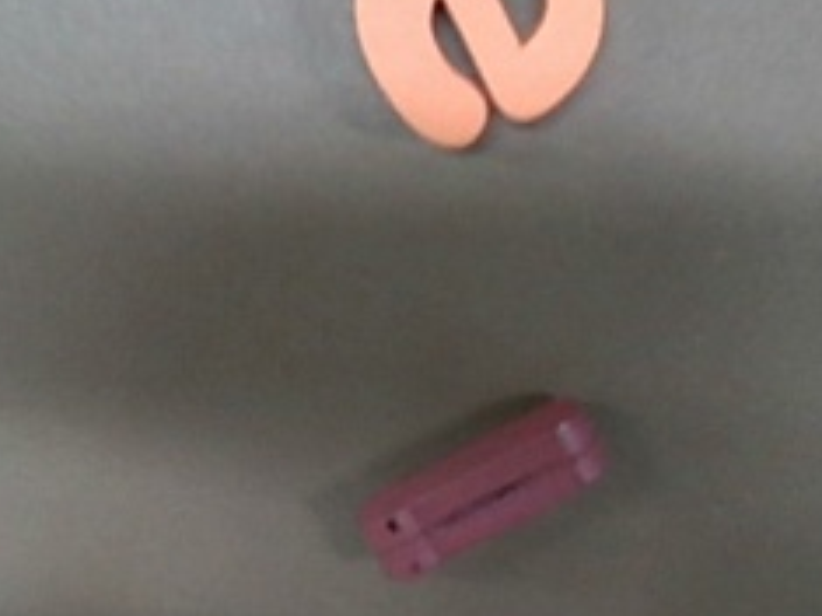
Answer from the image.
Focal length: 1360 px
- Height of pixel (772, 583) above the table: 0.0 cm
